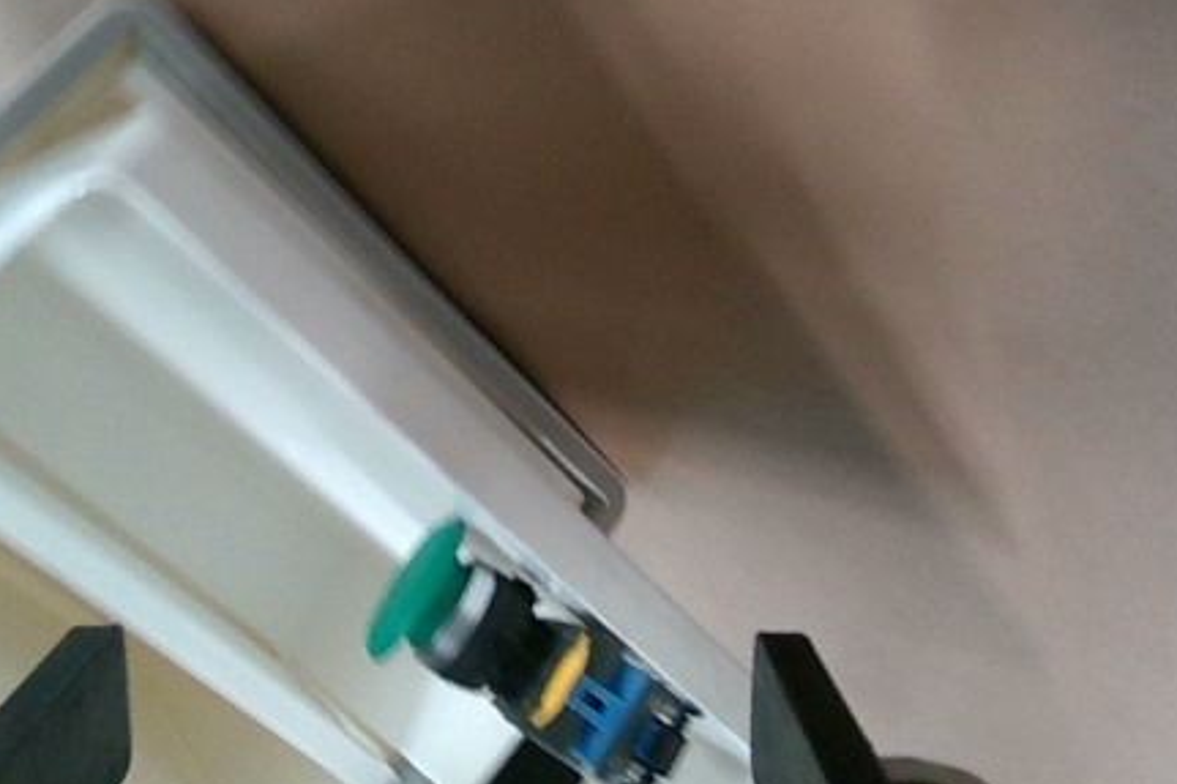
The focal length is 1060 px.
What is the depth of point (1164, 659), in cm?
26.1
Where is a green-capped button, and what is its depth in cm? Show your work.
Position in the image: (421, 602)
Edges: (383, 657), (463, 536)
Apparent span = √((463 - 383)² + (657 - 536)²) = 145 px
Physical span ≈ 3.4 cm
Distance from the camera = focal length · physical span / apparent span = 1060 · 3.4 / 145 = 24.9 cm
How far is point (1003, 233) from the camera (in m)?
0.179
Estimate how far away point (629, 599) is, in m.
0.236
